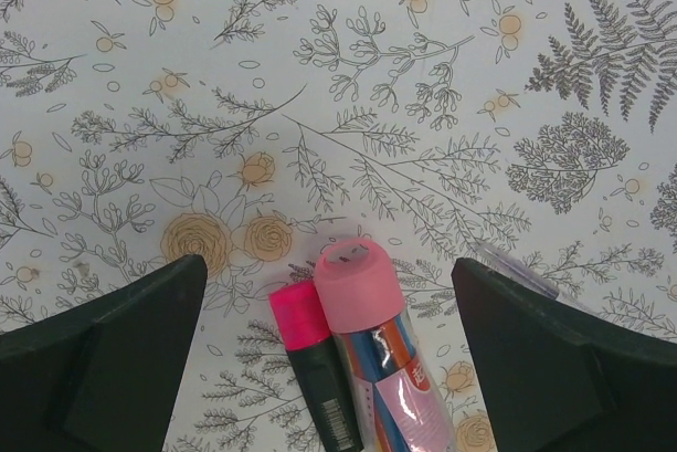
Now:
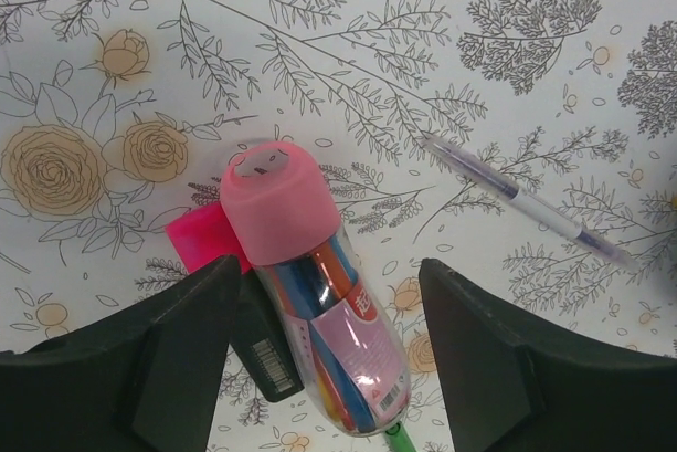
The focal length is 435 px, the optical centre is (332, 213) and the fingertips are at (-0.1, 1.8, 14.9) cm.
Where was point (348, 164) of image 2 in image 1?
[413, 260]
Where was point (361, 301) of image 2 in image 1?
[417, 372]
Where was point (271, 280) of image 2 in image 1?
[345, 346]
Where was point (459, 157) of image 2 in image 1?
[506, 261]
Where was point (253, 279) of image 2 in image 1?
[331, 344]
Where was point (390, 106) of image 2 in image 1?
[449, 217]
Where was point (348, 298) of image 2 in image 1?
[406, 368]
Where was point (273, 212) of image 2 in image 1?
[352, 291]
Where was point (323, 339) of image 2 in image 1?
[383, 401]
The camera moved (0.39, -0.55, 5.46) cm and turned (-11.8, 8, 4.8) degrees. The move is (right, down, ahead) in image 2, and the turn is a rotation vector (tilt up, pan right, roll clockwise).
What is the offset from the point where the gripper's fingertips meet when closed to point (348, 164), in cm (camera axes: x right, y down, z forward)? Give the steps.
Match in image 1: (413, 260)
Lens distortion: small
Without the rotation = (413, 260) rotated by (11.8, -8, -4.8) degrees = (351, 166)
Parallax in x = 351 − 348 = 3 px, too small to triangulate
Estimated depth ≈ 20.4 cm
Right of the camera = (x − centre x) × depth ÷ focal length = (348 − 332) × 20.4 ÷ 435 = 0.8 cm
Down from the camera = (y − centre y) × depth ÷ focal length = (164 − 213) × 20.4 ÷ 435 = -2.3 cm
From the fingertips = (right, down, depth) − fingertips = (0.8, -2.3, 20.4) − (-0.1, 1.8, 14.9) = (0.9, -4.1, 5.5) cm
Between the fingers? no
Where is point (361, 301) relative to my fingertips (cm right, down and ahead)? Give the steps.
Match in image 1: (417, 372)
Lens distortion: small
Without the rotation = (417, 372) rotated by (11.8, -8, -4.8) degrees = (361, 270)
Parallax in y = 270 − 301 = -31 px
Pixels from centre = 270 − 213 = 57 px
Depth = (focal length × move down − pixels from centre × move ahead) ÷ parallax = (435 × (-0.55) − 57 × 5.46) ÷ (-31) = (-239.25 − 311.22) ÷ (-31) = -550.47 ÷ (-31) = 17.8 cm
Right of the camera = (x − centre x) × depth ÷ focal length = (361 − 332) × 17.8 ÷ 435 = 1.2 cm
Down from the camera = (y − centre y) × depth ÷ focal length = (301 − 213) × 17.8 ÷ 435 = 3.6 cm
From the fingertips = (right, down, depth) − fingertips = (1.2, 3.6, 17.8) − (-0.1, 1.8, 14.9) = (1.3, 1.8, 2.9) cm
Between the fingers? no
